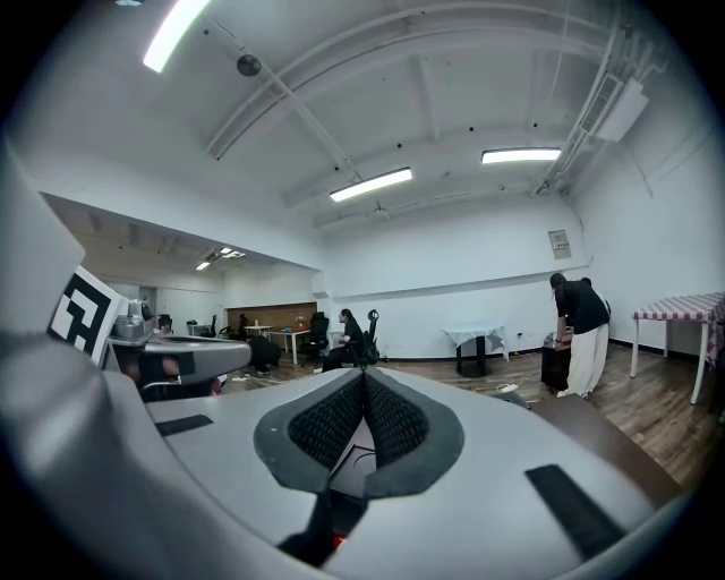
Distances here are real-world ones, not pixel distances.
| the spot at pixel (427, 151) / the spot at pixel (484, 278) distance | 2.51 meters |
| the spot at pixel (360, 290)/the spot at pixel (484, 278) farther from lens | the spot at pixel (360, 290) |
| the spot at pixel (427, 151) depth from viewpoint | 2.29 meters |
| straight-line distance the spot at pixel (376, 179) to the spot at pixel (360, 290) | 2.45 meters |
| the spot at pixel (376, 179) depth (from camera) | 2.23 meters |
